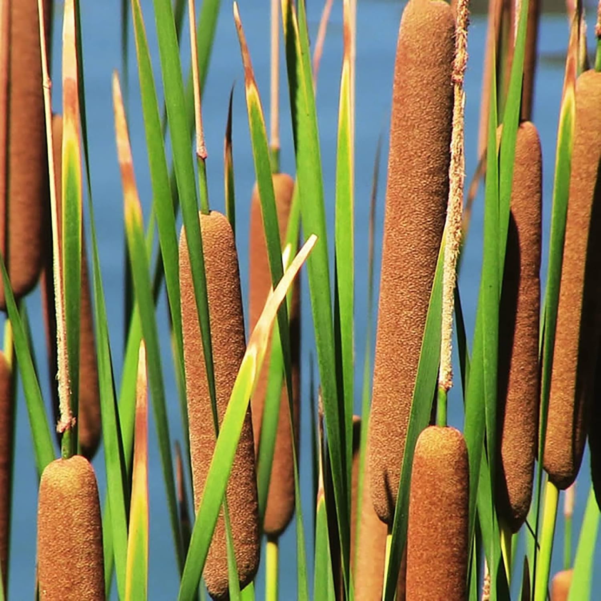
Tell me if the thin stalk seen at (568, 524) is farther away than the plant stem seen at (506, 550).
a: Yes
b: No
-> a
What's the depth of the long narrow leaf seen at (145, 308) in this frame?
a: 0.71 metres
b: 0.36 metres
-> a
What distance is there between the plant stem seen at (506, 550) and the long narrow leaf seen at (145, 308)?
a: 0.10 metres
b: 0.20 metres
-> b
